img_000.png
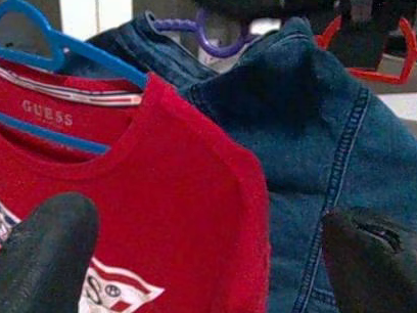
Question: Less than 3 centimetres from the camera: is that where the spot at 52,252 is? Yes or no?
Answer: no

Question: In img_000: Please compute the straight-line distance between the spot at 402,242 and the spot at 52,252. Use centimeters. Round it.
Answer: 6 centimetres

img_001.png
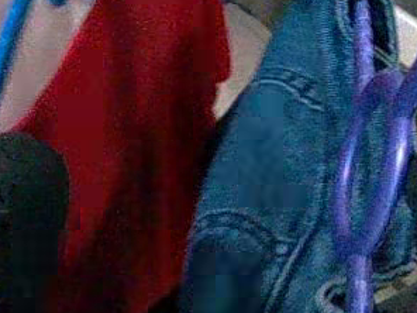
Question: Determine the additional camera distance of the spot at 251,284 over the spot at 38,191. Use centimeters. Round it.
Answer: 8 centimetres

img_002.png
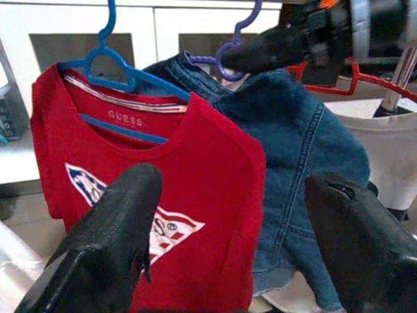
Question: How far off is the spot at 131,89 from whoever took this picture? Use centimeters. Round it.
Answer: 27 centimetres

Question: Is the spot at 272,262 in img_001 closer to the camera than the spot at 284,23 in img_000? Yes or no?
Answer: yes

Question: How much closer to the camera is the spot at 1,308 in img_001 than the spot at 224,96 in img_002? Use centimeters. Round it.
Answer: 21 centimetres

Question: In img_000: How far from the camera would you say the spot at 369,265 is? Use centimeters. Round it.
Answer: 8 centimetres

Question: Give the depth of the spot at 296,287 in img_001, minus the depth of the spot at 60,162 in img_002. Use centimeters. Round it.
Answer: -23 centimetres

